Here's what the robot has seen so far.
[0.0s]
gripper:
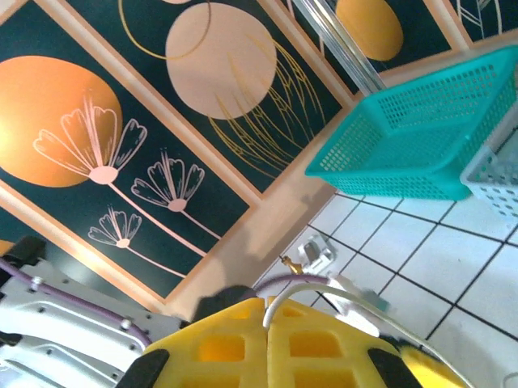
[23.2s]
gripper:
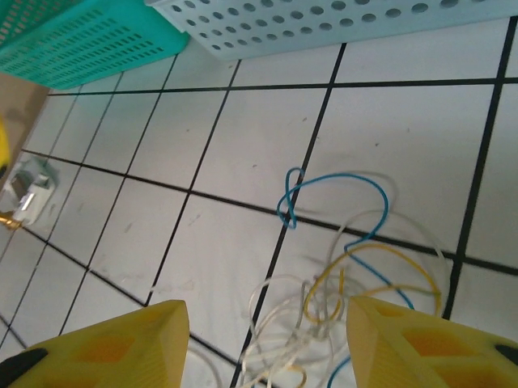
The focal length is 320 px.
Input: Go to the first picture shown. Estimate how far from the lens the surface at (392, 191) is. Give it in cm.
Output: around 56.3 cm
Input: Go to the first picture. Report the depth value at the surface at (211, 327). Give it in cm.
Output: around 7.3 cm
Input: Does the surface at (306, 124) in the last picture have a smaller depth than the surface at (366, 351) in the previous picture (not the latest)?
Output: no
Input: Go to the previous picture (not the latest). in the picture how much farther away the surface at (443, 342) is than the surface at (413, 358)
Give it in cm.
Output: around 7.7 cm
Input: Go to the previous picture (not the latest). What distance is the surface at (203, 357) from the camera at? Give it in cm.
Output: around 7.0 cm
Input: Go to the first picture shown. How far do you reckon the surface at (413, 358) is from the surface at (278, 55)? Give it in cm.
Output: around 68.4 cm
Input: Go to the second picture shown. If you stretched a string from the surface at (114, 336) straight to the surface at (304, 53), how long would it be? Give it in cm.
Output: around 24.4 cm
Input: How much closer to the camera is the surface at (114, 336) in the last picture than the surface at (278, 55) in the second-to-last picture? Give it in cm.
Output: 68.7 cm
